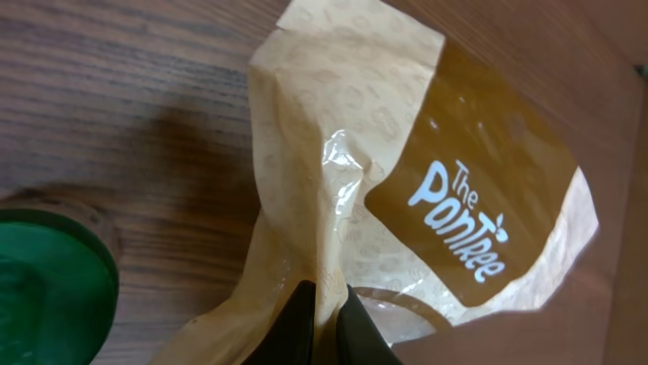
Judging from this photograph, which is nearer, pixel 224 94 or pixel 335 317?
pixel 335 317

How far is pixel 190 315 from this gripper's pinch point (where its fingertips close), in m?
0.156

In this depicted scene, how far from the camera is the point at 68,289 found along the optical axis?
0.121m

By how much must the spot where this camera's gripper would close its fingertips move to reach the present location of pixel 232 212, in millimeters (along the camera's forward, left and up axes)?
(131, 63, 14)

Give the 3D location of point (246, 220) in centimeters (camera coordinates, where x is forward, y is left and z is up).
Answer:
(23.2, 5.5, -2.6)

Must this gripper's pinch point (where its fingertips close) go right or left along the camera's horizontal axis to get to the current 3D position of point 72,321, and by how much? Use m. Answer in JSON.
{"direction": "left", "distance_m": 0.093}

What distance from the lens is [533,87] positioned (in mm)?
428

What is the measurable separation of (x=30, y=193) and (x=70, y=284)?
8.2cm

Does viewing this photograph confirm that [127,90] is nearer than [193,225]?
Yes

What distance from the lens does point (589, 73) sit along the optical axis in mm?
519

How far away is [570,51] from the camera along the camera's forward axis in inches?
18.86

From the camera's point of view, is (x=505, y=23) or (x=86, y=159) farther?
(x=505, y=23)

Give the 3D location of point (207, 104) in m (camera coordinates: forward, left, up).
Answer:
(0.213, 0.077, 0.051)

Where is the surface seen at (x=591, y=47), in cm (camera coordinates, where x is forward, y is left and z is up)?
(51.7, -42.4, 21.6)

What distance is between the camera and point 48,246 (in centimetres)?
11.9

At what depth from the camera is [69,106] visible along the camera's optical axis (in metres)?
0.175

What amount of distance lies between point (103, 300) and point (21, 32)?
14.3 cm

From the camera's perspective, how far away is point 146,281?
0.655 feet

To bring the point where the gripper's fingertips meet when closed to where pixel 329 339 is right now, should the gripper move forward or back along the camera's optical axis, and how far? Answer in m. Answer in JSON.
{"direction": "back", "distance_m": 0.019}

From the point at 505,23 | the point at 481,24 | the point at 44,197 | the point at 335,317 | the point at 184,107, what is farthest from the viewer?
the point at 505,23

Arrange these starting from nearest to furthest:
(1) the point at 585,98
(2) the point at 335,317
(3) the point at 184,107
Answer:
1. (2) the point at 335,317
2. (3) the point at 184,107
3. (1) the point at 585,98

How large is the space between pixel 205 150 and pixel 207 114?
0.024 meters

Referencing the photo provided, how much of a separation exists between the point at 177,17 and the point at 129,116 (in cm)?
6.8

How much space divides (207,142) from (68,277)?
113 mm

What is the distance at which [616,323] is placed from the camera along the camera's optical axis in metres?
0.618

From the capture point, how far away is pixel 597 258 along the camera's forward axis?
0.575 m

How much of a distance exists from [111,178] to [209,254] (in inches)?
2.93
